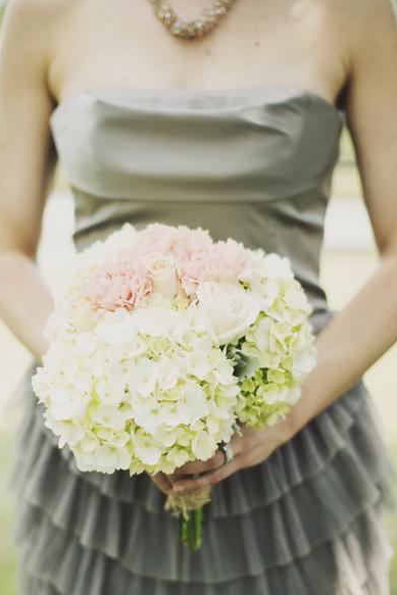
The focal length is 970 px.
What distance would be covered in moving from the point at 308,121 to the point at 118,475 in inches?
33.9

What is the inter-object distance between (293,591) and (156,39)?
4.11 ft

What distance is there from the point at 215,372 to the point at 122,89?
2.52ft

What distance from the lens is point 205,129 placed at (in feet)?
6.70

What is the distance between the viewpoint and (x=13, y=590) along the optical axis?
4.68 metres

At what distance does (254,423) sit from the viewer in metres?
1.79

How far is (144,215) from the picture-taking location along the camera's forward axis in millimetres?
2095

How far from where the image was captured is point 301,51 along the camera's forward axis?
209cm

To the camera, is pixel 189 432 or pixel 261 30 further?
pixel 261 30

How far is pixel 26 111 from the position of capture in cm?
221

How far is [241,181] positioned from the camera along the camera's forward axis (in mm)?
2041

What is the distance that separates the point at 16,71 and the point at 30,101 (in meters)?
0.07

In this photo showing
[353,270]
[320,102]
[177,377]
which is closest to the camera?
[177,377]

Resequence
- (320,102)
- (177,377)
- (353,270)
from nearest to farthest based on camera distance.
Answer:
(177,377), (320,102), (353,270)

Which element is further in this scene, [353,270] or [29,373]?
[353,270]

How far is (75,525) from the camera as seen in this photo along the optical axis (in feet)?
7.18

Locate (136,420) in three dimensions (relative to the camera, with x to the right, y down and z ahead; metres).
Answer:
(-0.10, 0.21, 1.61)

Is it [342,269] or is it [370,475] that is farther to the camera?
[342,269]

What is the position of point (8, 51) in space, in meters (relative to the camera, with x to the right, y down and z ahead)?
(-0.43, -0.55, 2.20)

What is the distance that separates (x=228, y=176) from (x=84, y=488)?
776mm

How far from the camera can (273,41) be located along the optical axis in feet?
6.94

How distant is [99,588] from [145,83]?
3.66 ft

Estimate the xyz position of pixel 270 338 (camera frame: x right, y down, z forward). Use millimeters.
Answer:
(129, 73, 1728)
